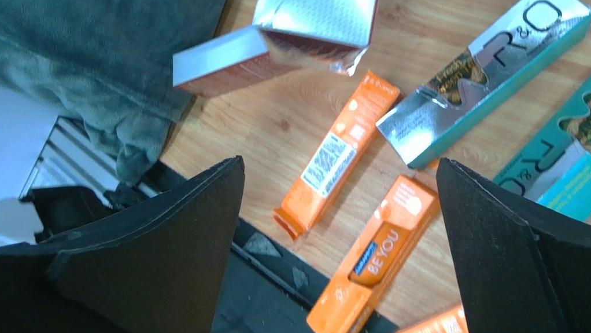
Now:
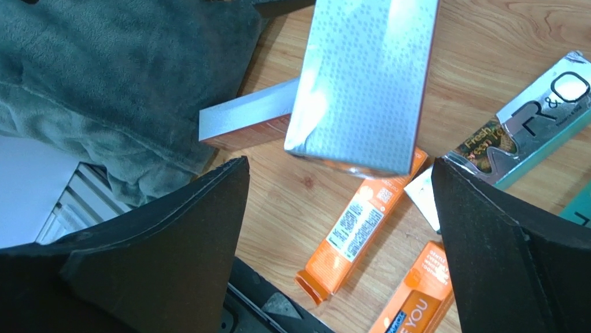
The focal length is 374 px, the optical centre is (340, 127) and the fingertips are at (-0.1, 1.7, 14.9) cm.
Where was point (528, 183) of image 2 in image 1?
[499, 117]
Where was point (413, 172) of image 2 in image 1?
[386, 108]
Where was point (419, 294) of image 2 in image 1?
[390, 225]
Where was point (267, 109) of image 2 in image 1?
[240, 50]
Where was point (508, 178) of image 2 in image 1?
[478, 110]
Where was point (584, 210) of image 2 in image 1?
[550, 137]
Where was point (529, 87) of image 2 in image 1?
[502, 17]
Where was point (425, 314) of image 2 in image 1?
[396, 245]
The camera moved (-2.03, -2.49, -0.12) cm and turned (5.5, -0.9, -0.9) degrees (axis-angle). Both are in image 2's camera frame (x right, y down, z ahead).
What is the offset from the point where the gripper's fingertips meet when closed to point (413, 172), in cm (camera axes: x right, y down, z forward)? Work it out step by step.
In image 1: (386, 108)
Lens distortion: small
Without the rotation = (386, 108) rotated by (-5.5, 0.9, 0.9) degrees = (392, 145)
Disparity in y = 145 - 172 = -27 px
Pixels from centre = 145 - 127 = 18 px
Depth = (focal length × move down - pixels from centre × move ahead) / disparity = (374 × (-2.49) - 18 × (-0.12)) / (-27) = (-931.26 - (-2.16)) / (-27) = -929.1 / (-27) = 34.4 cm
Right of the camera = (x - centre x) × depth / focal length = (413 - 340) × 34.4 / 374 = 6.7 cm
Down from the camera = (y - centre y) × depth / focal length = (172 - 127) × 34.4 / 374 = 4.1 cm
From the fingertips = (right, down, depth) - fingertips = (6.7, 4.1, 34.4) - (-0.1, 1.7, 14.9) = (6.8, 2.4, 19.5) cm
Between the fingers? no
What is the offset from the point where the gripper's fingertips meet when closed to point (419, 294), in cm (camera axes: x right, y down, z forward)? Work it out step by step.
In image 1: (390, 225)
Lens distortion: small
Without the rotation = (390, 225) rotated by (-5.5, 0.9, 0.9) degrees = (396, 266)
Disparity in y = 266 - 294 = -28 px
Pixels from centre = 266 - 127 = 139 px
Depth = (focal length × move down - pixels from centre × move ahead) / disparity = (374 × (-2.49) - 139 × (-0.12)) / (-28) = (-931.26 - (-16.68)) / (-28) = -914.58 / (-28) = 32.7 cm
Right of the camera ≈ 7.0 cm
Down from the camera ≈ 14.7 cm
From the fingertips = (right, down, depth) - fingertips = (7.0, 14.7, 32.7) - (-0.1, 1.7, 14.9) = (7.1, 13.0, 17.8) cm
Between the fingers? no
